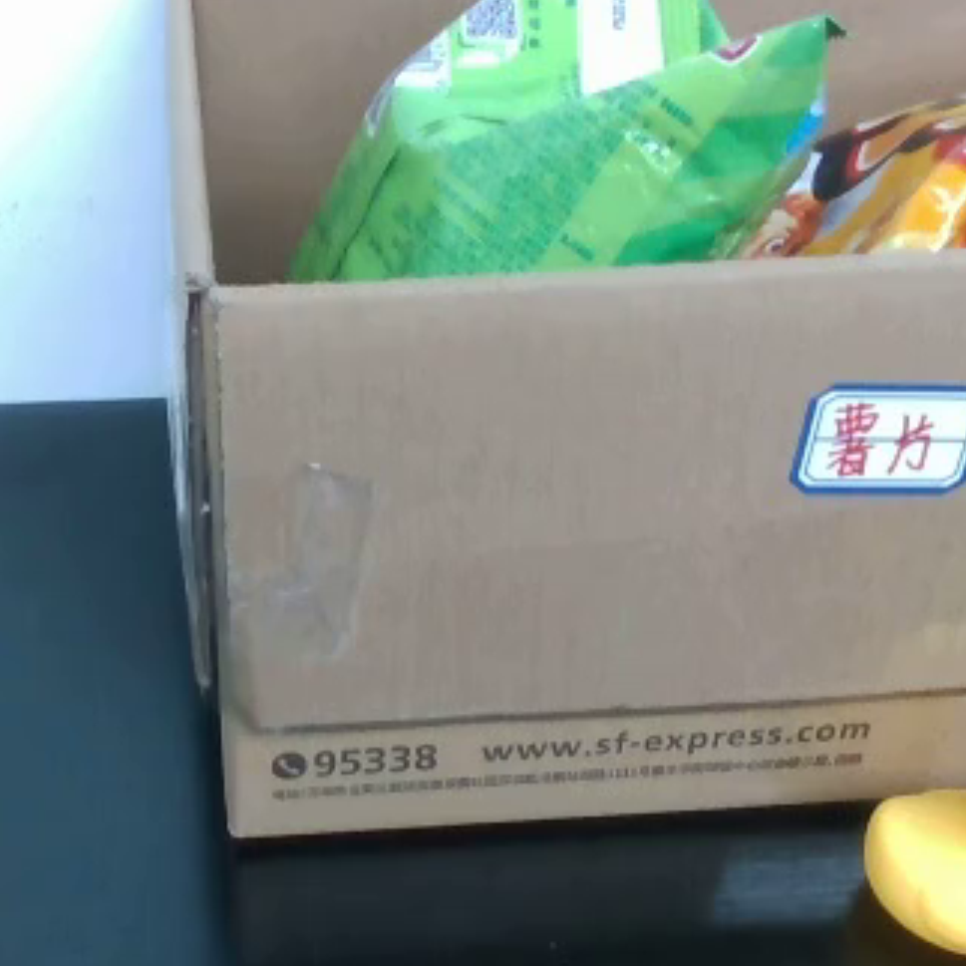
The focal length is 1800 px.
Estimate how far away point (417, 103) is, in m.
0.443
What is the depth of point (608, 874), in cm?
43.6
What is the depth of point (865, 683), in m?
0.424
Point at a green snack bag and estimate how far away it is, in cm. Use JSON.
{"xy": [587, 127], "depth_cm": 41.2}
